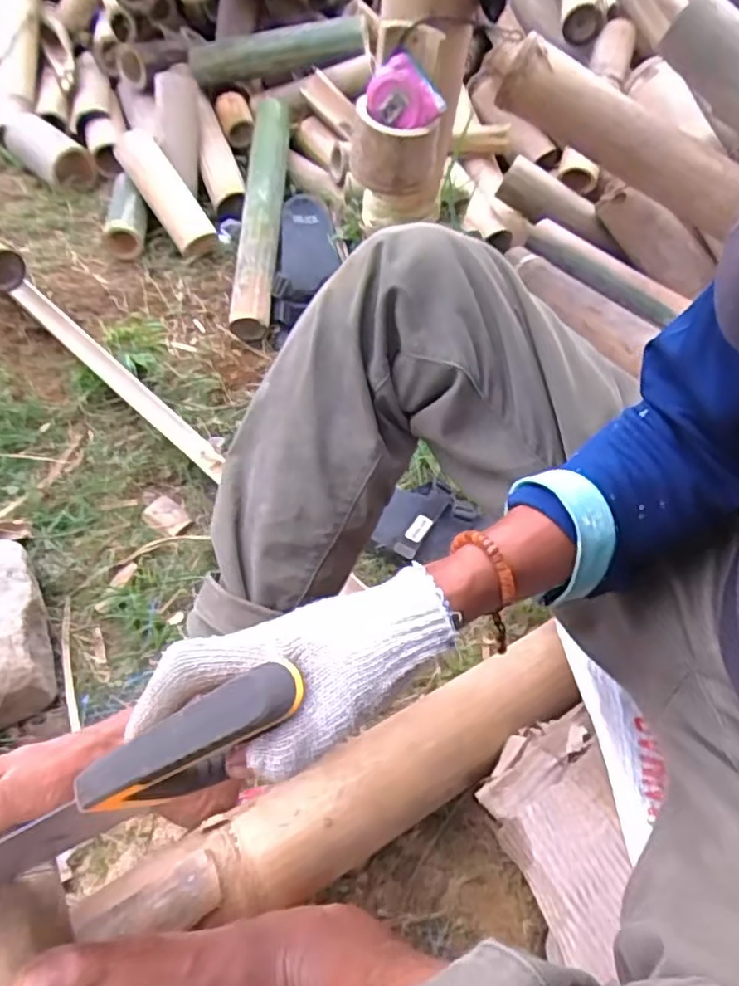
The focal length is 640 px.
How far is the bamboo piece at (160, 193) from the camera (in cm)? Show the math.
Edge pixels: (124, 132), (206, 252)
Physical span ≈ 23.1 cm
Span in the image = √((206 - 124)² + (252 - 132)²) = 145 px
Distance from the camera = focal length · physical span / span in the image = 640 · 23.1 / 145 = 102.0 cm
